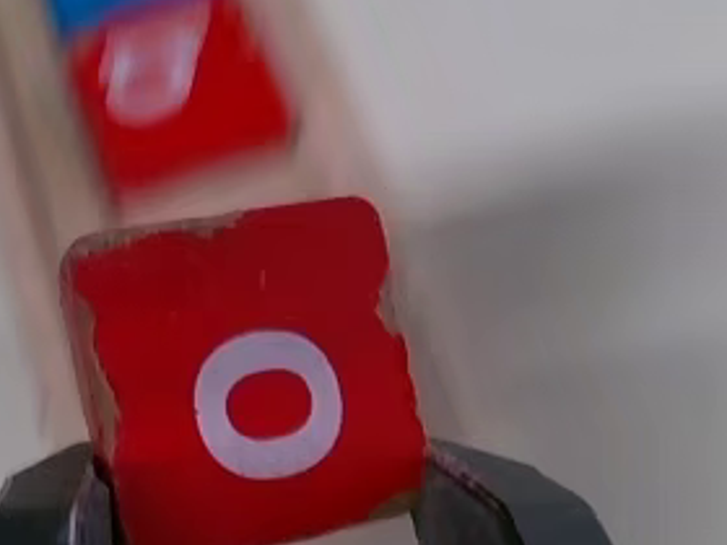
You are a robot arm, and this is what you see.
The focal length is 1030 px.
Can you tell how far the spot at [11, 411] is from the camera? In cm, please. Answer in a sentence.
The camera is separated from the spot at [11, 411] by 15.2 cm.
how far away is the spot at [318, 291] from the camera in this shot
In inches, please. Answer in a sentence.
The distance between the lens and the spot at [318, 291] is 3.9 in.
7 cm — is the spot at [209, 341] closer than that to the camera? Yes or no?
no
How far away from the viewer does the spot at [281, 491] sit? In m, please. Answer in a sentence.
Relative to the camera, the spot at [281, 491] sits at a depth of 0.094 m.
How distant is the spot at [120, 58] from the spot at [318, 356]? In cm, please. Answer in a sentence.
The 3D distance between the spot at [318, 356] and the spot at [120, 58] comes to 9.2 cm.
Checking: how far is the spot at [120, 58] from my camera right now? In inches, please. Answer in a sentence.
The camera is separated from the spot at [120, 58] by 6.7 in.
